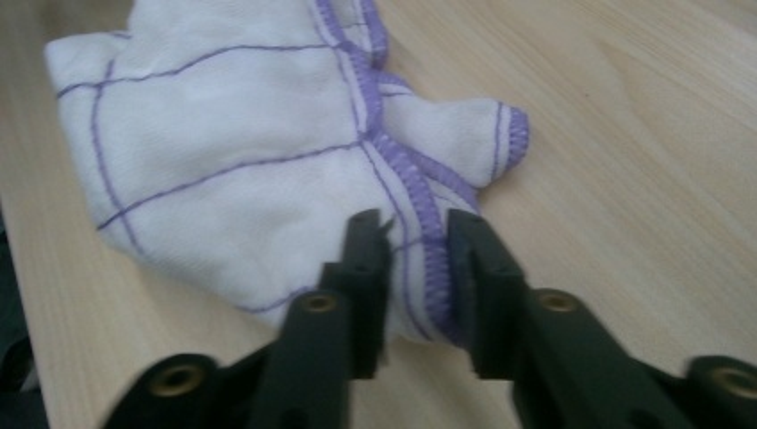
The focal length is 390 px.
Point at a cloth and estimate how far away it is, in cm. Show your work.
Pixel: (249, 134)
Edge pixels: (66, 133), (490, 180)
Size in the image = √((490 − 66)² + (180 − 133)²) = 427 px
True size ≈ 13.6 cm
Depth = focal length × true size ÷ size in the image = 390 × 13.6 ÷ 427 = 12.4 cm
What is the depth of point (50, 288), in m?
0.162
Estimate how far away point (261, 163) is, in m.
0.116
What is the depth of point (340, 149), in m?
0.116
